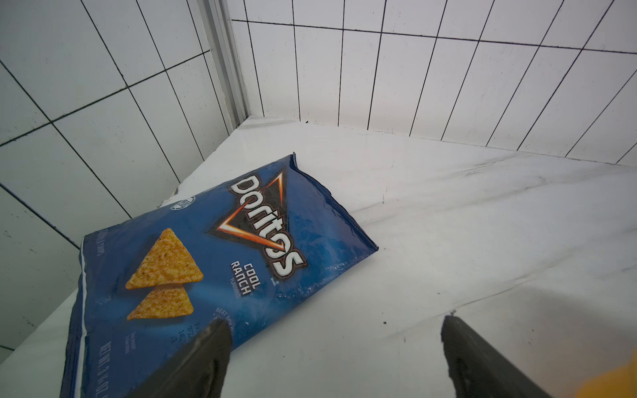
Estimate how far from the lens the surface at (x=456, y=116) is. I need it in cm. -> around 35.4 cm
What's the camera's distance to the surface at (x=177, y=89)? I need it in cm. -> around 31.9 cm
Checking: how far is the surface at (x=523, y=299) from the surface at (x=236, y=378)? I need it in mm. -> around 234 mm
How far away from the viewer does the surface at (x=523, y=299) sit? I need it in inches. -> around 7.4 in
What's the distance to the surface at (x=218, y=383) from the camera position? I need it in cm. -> around 8.3 cm
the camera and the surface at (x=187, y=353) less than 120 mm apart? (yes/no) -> yes
